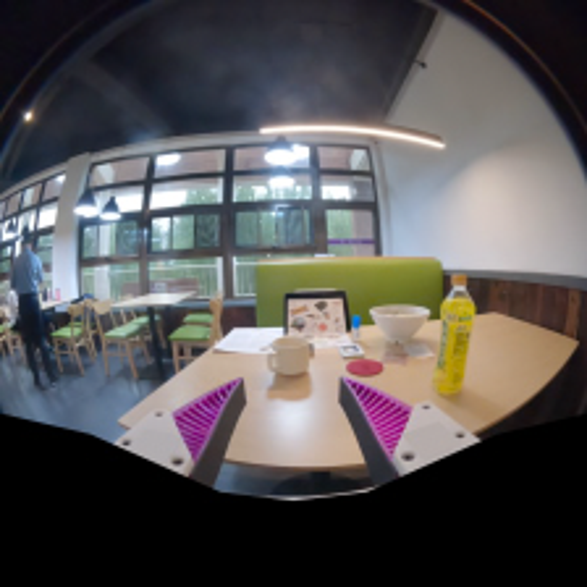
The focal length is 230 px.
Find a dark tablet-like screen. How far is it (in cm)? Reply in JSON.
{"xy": [315, 313], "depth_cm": 87.7}
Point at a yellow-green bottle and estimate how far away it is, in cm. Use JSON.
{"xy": [457, 339], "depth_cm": 31.7}
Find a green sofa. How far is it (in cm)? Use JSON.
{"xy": [349, 284], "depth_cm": 141.6}
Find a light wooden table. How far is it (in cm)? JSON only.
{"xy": [294, 420], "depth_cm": 32.7}
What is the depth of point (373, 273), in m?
1.416
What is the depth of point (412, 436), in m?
0.067
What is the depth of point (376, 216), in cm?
273.3
